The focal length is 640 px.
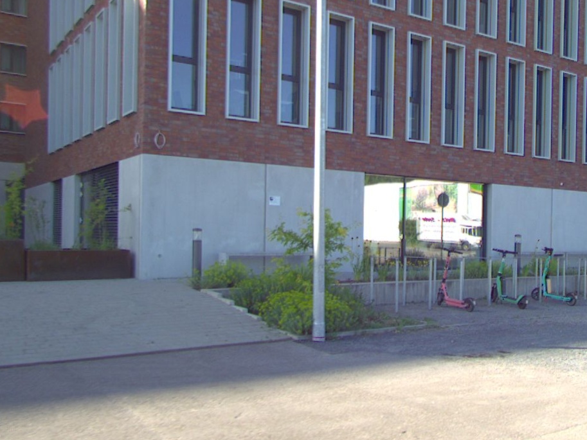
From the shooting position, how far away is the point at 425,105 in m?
18.1

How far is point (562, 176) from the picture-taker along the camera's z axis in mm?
20921

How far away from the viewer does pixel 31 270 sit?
13.2 metres

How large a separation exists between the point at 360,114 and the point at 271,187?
3256mm

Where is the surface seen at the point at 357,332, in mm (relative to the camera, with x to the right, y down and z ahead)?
(936, 1554, 9102)

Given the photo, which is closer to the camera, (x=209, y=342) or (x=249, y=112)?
(x=209, y=342)

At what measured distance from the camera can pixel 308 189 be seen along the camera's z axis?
1597 cm

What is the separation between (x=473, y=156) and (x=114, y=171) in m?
10.2

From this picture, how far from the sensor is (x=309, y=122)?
15.9 meters

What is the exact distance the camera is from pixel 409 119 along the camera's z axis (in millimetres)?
19041

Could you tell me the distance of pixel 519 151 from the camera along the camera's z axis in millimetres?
19767

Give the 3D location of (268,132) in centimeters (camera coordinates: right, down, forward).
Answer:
(-57, -201, 1540)

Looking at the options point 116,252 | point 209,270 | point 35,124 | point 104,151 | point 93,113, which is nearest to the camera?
point 209,270

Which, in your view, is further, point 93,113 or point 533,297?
point 93,113

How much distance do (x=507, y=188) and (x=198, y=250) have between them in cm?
1028

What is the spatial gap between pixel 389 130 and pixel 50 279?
919 centimetres

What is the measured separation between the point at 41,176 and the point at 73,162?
554 centimetres

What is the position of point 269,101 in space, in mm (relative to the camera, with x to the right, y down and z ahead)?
(-549, -2728, 15400)

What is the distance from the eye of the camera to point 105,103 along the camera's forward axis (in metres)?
16.7

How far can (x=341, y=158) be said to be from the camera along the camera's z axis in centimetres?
1645

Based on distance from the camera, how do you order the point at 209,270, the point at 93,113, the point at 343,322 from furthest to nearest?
1. the point at 93,113
2. the point at 209,270
3. the point at 343,322

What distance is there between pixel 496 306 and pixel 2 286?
30.7 ft
